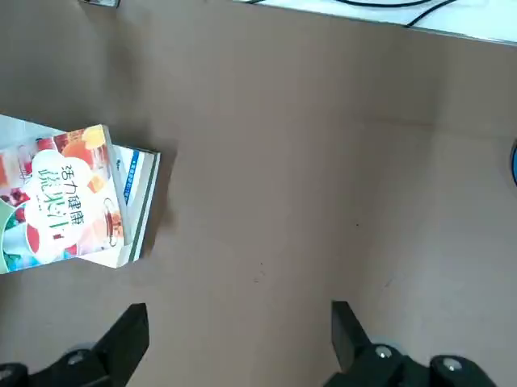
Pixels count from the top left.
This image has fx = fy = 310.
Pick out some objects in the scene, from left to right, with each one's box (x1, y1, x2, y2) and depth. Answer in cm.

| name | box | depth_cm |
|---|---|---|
| colorful fruit cover book | [0, 125, 131, 273] | 43.0 |
| white green book | [0, 114, 160, 268] | 43.4 |

